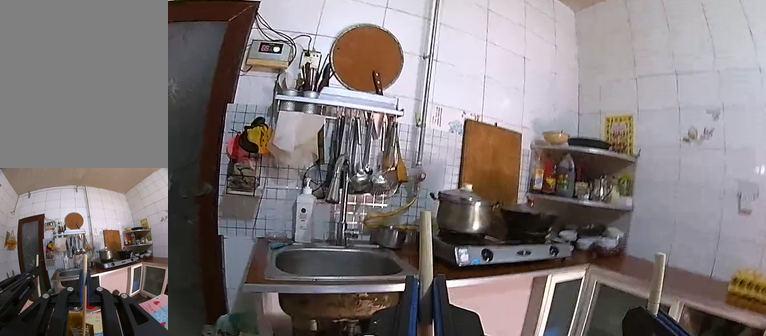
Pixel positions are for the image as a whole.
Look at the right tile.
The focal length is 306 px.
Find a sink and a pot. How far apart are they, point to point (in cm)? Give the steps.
Sink: at (336, 264), depth ≈ 105.4 cm
Pot: at (464, 212), depth ≈ 124.4 cm
Gap across the image ≈ 51.5 cm
Depth gap = 124.4 - 105.4 = 19.0 cm
Total distance = √(gap across the image² + depth gap²) = √(51.5² + 19.0²) = 54.9 cm
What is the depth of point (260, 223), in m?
1.24
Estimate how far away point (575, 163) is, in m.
1.82
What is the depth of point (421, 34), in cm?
145.3
